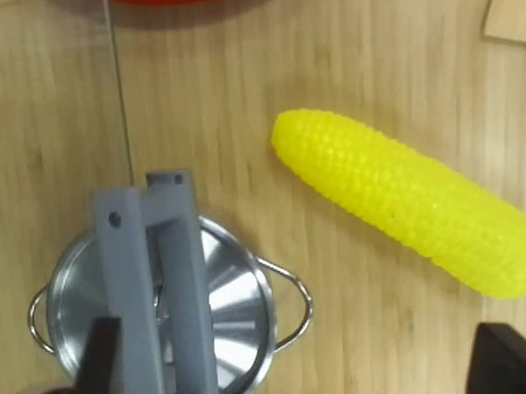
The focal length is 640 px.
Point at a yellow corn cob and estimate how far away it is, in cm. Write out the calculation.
Pixel: (388, 184)
Opposite edges: (388, 234), (434, 160)
Span in the image = √((434 - 388)² + (234 - 160)²) = 87 px
Actual span ≈ 4.2 cm
Distance = focal length × actual span / span in the image = 640 × 4.2 / 87 = 30.9 cm
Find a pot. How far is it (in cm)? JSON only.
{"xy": [248, 343], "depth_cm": 32.8}
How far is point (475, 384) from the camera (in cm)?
15.9
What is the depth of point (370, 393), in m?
0.387
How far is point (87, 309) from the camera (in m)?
0.340
